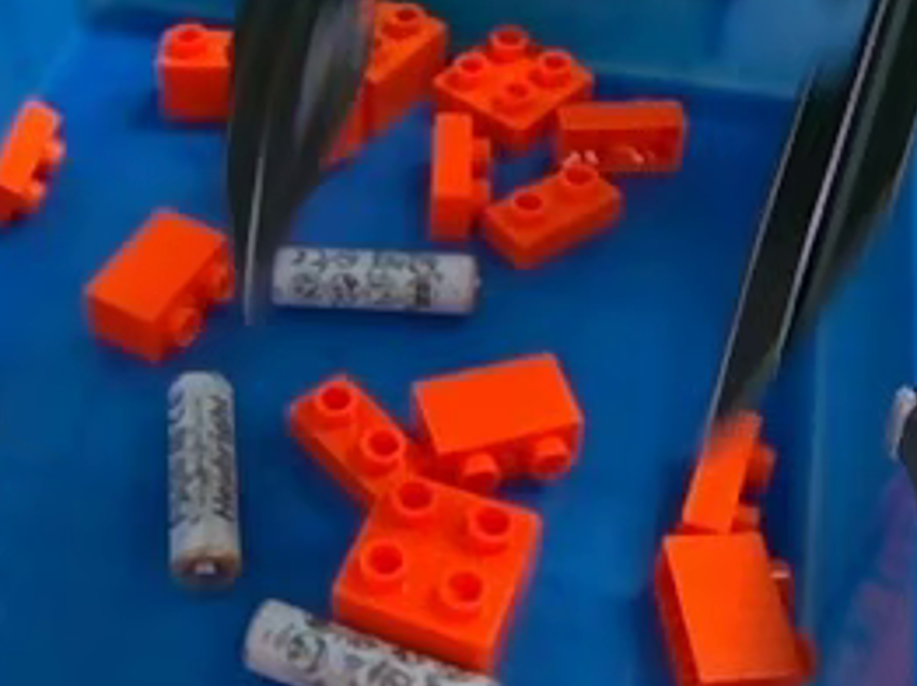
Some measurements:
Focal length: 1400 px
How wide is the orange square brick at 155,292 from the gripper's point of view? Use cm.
It's about 2.4 cm across.
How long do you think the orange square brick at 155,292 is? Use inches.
Approximately 1.3 in.
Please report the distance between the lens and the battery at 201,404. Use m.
Roughly 0.282 m.
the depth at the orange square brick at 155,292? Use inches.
Around 12.0 in.
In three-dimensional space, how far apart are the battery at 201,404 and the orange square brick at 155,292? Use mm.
Roughly 34 mm.
